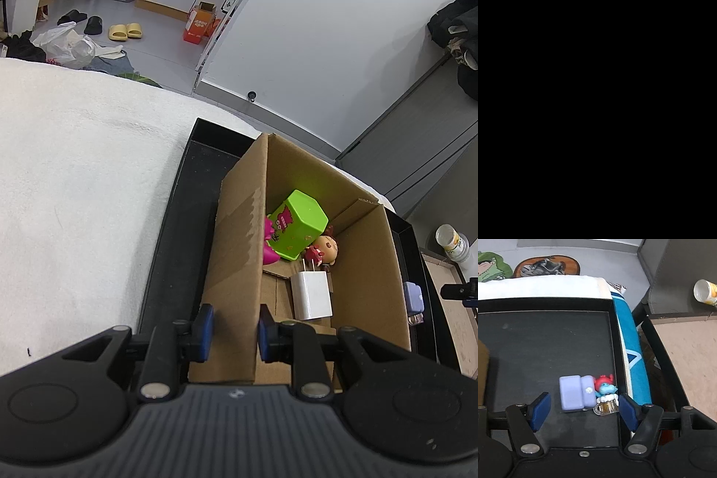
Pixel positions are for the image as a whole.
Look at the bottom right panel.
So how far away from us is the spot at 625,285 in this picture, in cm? approx. 111.3 cm
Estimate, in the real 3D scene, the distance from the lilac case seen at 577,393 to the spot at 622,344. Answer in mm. approx. 105 mm
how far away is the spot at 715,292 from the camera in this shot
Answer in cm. approx. 38.9 cm
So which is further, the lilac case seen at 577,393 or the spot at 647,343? the spot at 647,343
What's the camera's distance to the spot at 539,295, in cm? approx. 32.9 cm
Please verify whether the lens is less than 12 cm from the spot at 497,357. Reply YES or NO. NO
